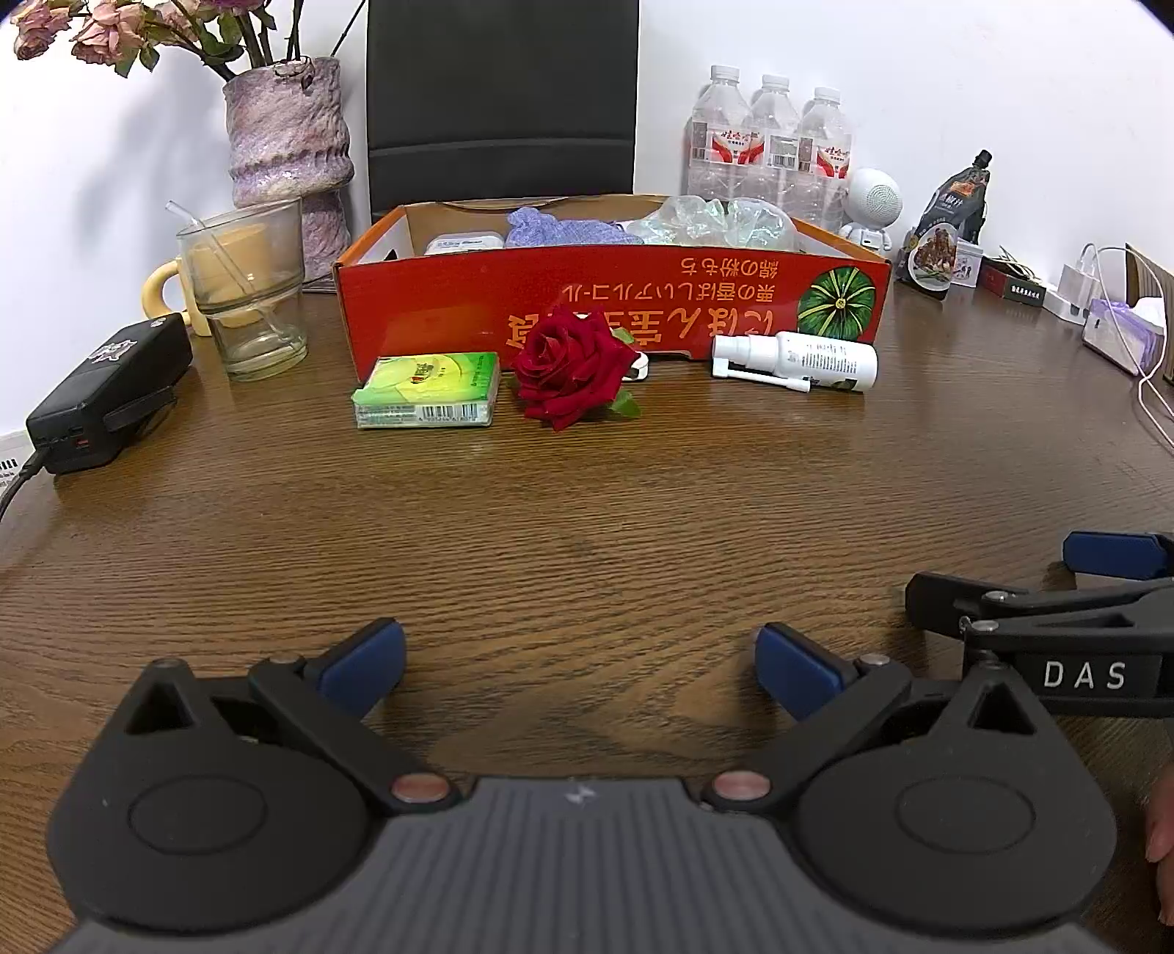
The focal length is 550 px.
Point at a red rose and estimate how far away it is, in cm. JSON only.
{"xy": [572, 365], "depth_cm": 23.6}
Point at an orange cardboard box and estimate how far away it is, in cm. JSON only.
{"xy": [405, 299], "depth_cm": 25.6}
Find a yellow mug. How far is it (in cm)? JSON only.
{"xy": [165, 273], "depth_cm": 34.8}
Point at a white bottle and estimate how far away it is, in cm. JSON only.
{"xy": [723, 140], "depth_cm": 49.0}
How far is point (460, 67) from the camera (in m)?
0.372
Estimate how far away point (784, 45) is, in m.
0.452
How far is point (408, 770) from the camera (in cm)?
6.3
